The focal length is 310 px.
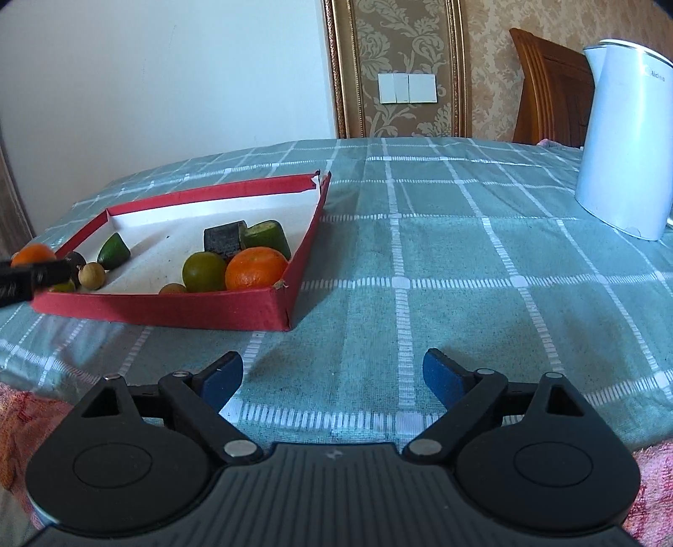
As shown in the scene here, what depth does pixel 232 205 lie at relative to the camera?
1.117ft

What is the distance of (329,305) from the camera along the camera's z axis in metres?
0.21

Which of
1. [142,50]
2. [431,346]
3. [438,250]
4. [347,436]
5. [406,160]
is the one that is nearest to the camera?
[347,436]

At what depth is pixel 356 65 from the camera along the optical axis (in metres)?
0.69

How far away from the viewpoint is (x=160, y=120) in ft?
2.47

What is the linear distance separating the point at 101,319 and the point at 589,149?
55.0cm

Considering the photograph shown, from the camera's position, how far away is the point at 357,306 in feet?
0.66

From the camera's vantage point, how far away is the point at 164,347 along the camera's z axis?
0.19m

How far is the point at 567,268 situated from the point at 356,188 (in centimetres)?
25.2

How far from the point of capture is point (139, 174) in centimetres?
66.9

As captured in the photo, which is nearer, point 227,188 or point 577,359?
point 577,359

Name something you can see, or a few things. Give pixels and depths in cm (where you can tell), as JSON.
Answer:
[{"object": "white kettle", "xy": [623, 139]}, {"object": "wooden headboard", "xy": [547, 84], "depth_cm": 70.3}, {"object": "white wall switch", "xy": [404, 88], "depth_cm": 74.8}, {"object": "green checked cloth", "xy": [463, 253], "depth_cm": 24.1}]

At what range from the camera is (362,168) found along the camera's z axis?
43.2cm

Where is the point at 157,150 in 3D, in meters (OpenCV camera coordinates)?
(-0.541, -0.399, 0.800)

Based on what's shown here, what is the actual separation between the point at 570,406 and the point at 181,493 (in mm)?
96

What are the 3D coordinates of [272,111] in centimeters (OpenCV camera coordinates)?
(-17.5, -49.0, 81.0)

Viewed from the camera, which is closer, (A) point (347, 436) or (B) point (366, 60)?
(A) point (347, 436)

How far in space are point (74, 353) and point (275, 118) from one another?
833 mm
